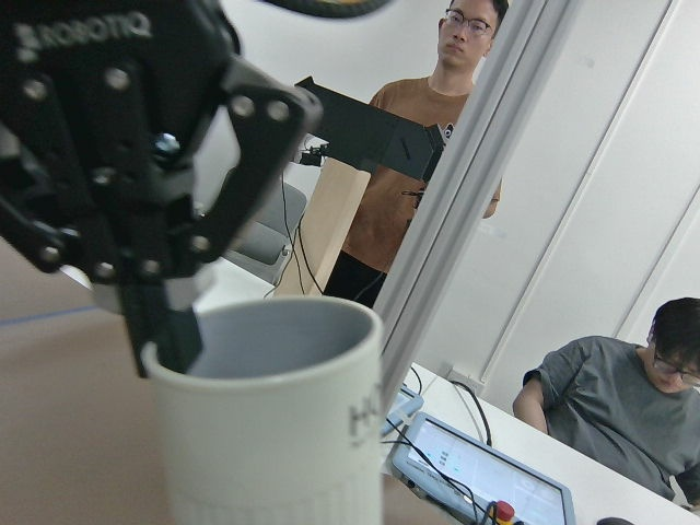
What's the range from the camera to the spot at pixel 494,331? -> 239cm
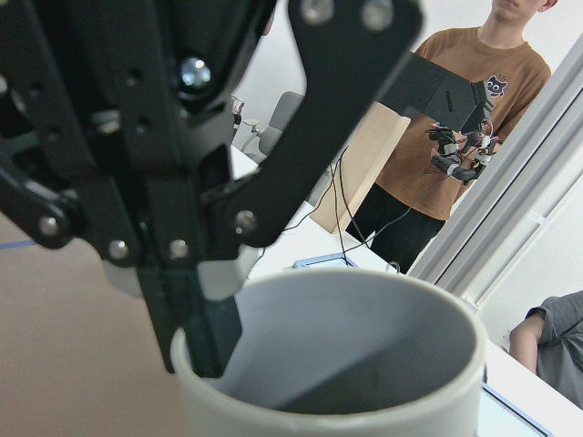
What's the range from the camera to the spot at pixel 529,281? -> 216cm
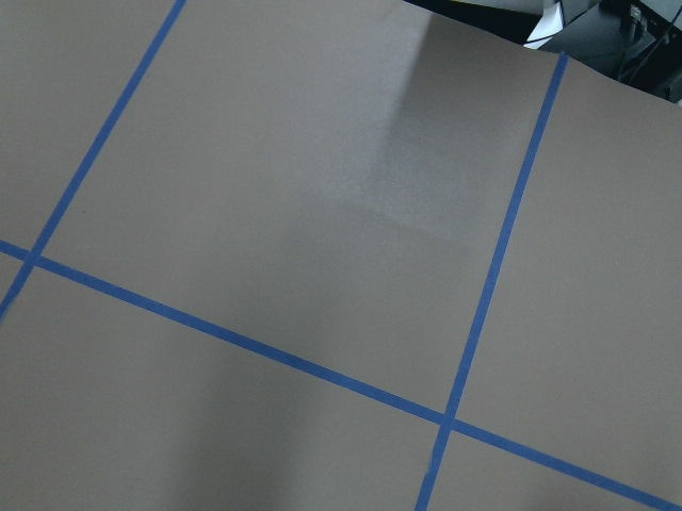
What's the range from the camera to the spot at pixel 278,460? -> 42cm
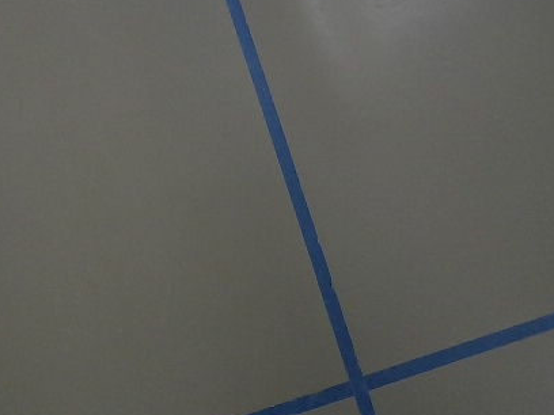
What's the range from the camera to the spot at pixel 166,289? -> 43cm
